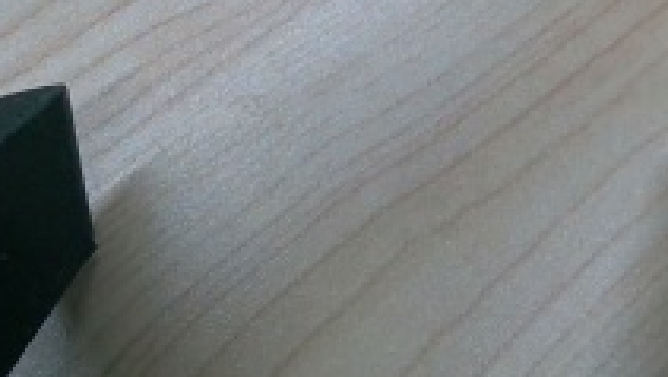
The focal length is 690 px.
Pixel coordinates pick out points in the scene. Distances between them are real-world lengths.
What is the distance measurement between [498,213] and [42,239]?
0.058 metres

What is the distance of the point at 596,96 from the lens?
10.1cm

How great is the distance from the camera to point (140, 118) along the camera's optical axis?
0.103m

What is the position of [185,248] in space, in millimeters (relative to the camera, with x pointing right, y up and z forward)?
(-20, -8, 97)

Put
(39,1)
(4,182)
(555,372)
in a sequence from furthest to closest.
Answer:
(39,1) > (555,372) > (4,182)

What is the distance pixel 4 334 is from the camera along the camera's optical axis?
68 millimetres

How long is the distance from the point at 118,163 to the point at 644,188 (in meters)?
0.076

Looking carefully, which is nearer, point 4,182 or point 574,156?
point 4,182

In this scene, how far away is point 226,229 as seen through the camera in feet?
0.321

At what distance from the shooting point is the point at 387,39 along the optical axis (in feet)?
0.346

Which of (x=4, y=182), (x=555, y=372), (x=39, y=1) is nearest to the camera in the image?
(x=4, y=182)

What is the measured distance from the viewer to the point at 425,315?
3.65 inches

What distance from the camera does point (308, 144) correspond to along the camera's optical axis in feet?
0.331

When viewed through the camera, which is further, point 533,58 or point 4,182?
point 533,58

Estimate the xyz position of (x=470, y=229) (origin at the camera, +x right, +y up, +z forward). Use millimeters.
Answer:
(19, -6, 96)

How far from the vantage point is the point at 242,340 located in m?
0.093

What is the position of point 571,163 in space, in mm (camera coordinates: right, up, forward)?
(35, 4, 98)

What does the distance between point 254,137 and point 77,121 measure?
27 mm

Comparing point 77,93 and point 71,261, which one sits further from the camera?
point 77,93

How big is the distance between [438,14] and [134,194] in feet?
0.175

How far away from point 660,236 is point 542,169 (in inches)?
0.73

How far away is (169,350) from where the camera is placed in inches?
3.67
